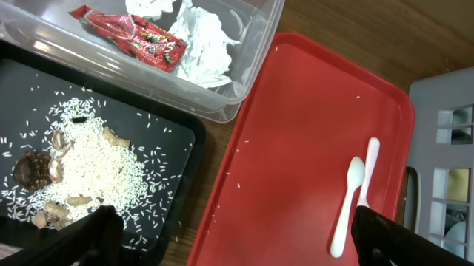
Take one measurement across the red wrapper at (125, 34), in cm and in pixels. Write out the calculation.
Physical size ≈ 4.7 cm
Edges: (119, 47), (136, 15)
Apparent size = √((136 − 119)² + (47 − 15)²) = 36 px
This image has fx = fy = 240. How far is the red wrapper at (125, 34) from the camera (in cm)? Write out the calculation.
Depth = focal length × physical size / apparent size = 240 × 4.7 / 36 = 31.3 cm
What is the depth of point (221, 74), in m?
0.326
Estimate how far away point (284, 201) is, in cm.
35.0
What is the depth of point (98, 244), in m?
0.081
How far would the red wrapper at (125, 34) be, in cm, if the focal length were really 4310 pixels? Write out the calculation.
Depth = focal length × physical size / apparent size = 4310 × 4.7 / 36 = 562.7 cm
